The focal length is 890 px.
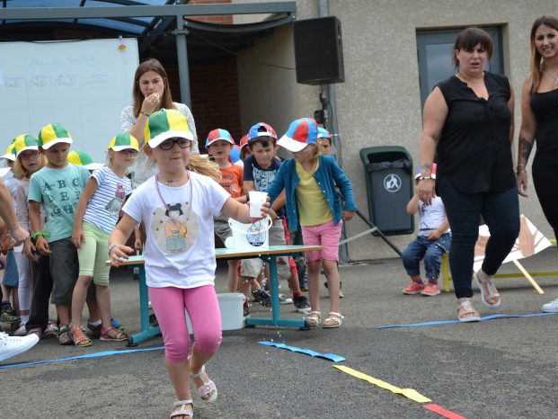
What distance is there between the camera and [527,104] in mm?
6587

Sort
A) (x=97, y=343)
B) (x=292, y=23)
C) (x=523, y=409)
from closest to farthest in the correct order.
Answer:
(x=523, y=409) < (x=97, y=343) < (x=292, y=23)

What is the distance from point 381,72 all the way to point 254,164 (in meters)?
5.60

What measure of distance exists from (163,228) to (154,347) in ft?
7.33

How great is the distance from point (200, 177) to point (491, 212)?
8.89 ft

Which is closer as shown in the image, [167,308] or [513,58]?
[167,308]

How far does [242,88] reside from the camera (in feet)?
55.4

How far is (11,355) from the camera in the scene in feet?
18.7

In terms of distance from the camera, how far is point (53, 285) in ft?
22.8

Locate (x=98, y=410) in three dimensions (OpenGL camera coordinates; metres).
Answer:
(-0.89, -0.99, -4.37)

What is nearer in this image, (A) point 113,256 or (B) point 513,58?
(A) point 113,256

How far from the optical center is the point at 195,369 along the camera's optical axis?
431 centimetres

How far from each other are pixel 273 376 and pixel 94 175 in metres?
2.48

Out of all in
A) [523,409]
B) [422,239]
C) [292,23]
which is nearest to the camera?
[523,409]

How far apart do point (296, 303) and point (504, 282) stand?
2655 millimetres

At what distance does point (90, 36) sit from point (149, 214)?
11.8m

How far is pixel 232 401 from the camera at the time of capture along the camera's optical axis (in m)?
4.39

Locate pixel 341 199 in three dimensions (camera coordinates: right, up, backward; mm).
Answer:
(533, 89, -7637)

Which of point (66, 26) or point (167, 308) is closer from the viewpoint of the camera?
point (167, 308)

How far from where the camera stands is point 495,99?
248 inches

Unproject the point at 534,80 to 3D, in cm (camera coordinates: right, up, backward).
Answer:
(189, 95, -657)

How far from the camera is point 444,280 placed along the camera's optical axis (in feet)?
28.8

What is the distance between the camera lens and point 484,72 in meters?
6.49
